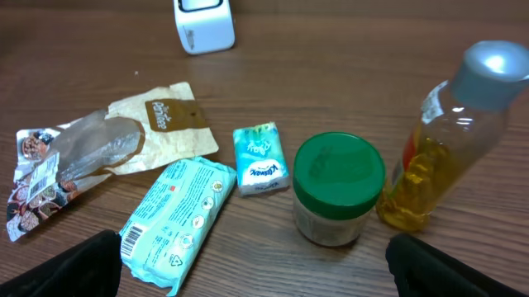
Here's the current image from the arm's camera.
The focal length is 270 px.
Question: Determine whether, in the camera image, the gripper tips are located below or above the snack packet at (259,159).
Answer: below

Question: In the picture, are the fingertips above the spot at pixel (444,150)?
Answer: no

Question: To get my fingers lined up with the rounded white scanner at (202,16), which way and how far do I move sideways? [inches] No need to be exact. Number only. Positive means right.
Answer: -4

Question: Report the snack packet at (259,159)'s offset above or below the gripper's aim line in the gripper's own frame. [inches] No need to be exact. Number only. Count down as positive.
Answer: 2

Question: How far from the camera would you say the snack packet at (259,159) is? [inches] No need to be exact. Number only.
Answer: 11

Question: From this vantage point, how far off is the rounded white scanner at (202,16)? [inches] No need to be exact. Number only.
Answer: 16

